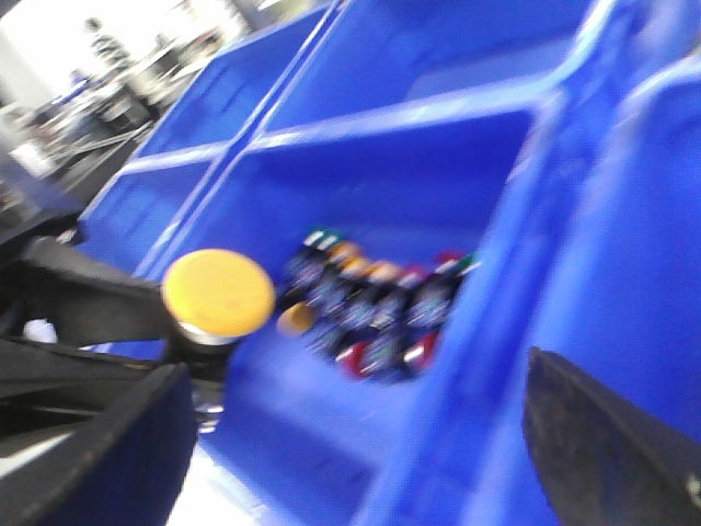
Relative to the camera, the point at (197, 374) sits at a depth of 215 millimeters.
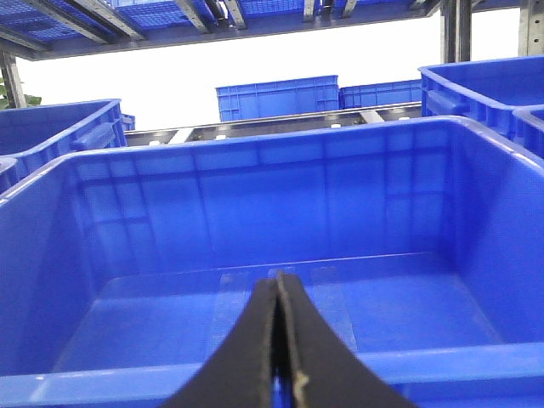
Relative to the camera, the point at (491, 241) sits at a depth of 372 millimeters.
